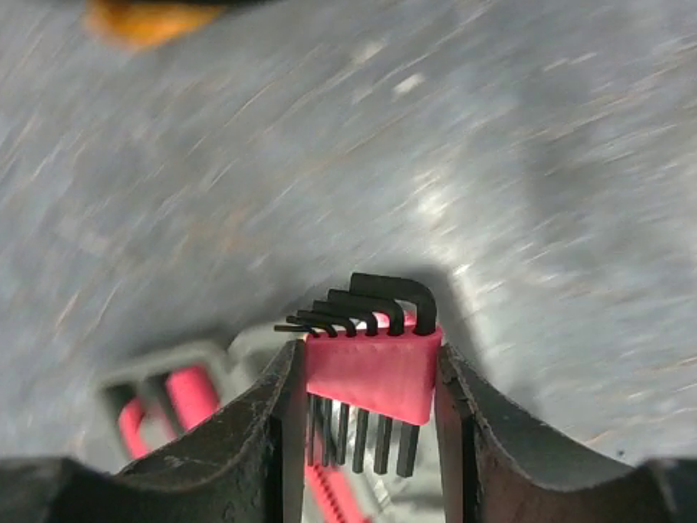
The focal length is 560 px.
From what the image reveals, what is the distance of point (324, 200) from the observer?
29.3 cm

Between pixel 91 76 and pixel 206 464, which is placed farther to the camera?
pixel 91 76

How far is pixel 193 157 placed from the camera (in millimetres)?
321

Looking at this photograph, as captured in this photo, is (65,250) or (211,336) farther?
(65,250)

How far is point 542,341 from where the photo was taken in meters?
0.264

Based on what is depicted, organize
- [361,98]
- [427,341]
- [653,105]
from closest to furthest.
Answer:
1. [427,341]
2. [653,105]
3. [361,98]

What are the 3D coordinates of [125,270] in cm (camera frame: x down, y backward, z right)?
(0.6, -36.7, -14.2)

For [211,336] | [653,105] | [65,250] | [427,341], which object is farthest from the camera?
[65,250]

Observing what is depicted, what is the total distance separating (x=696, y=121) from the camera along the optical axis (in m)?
0.215

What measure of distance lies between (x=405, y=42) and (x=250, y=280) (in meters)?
0.154

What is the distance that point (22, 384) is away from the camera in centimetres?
45.0

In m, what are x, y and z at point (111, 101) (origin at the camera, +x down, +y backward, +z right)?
(-0.091, -0.334, -0.135)

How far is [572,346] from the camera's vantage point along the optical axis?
0.848 ft

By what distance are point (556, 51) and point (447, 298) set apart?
12.1 cm

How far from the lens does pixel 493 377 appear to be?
0.280 m

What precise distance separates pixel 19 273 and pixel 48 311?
0.110 feet

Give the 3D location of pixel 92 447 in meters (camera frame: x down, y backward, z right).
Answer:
(0.143, -0.436, -0.196)

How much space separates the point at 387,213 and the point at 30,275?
276mm

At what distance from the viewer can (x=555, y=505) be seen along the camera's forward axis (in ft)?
0.156

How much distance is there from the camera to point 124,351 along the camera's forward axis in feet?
1.276

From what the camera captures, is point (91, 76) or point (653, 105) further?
point (91, 76)

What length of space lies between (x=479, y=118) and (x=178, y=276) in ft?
0.666

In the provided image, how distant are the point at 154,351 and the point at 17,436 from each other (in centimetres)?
19.5
